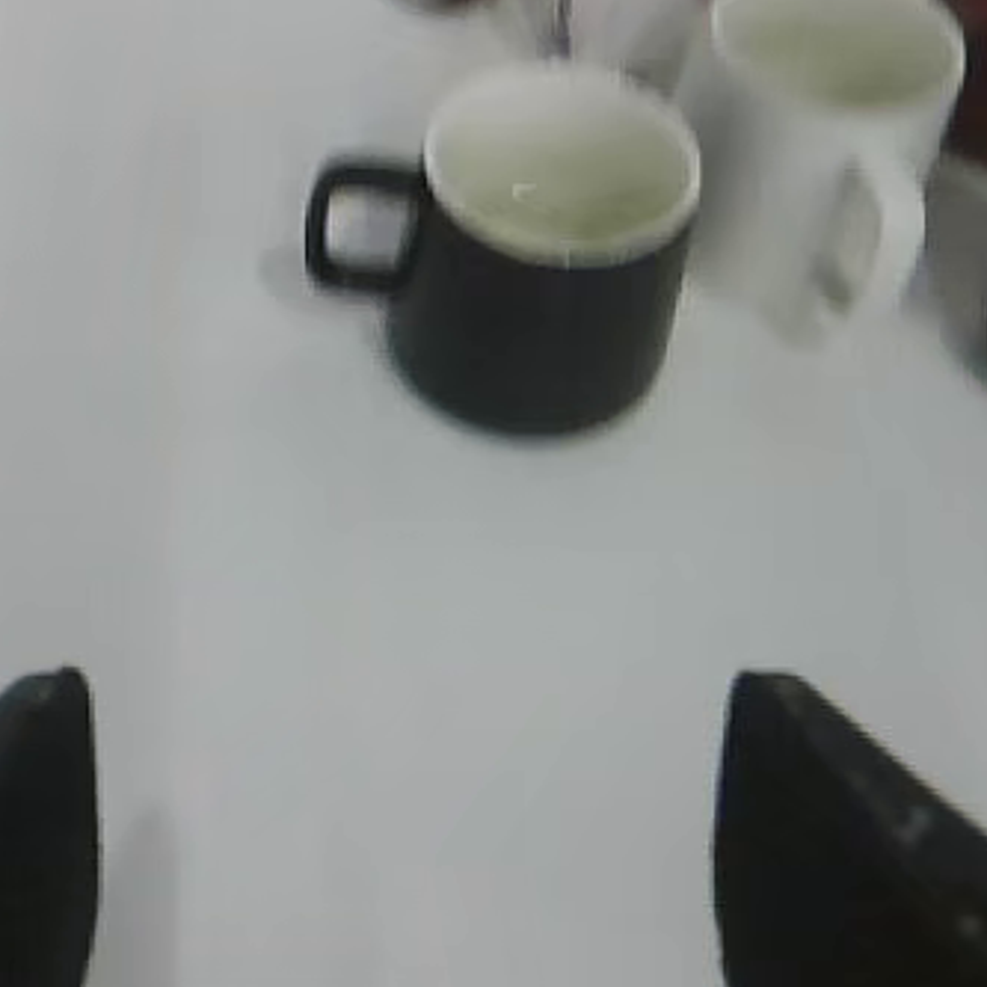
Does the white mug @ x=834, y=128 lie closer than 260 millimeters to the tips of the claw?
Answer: nope
